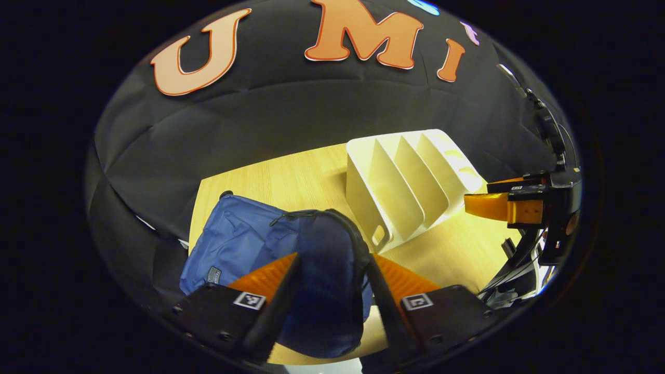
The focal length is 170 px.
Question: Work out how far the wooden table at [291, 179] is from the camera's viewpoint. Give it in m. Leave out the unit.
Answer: 0.539

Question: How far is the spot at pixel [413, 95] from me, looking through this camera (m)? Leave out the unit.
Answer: 0.493

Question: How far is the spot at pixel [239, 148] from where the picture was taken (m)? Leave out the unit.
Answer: 0.490

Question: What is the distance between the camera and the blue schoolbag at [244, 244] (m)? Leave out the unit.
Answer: 0.309

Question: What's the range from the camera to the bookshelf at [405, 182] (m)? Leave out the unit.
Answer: 0.321

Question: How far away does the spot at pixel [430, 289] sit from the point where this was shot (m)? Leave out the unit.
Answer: 0.070

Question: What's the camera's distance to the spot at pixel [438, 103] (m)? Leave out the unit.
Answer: 0.557

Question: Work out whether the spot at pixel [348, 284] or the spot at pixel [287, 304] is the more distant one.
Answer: spot at pixel [348, 284]

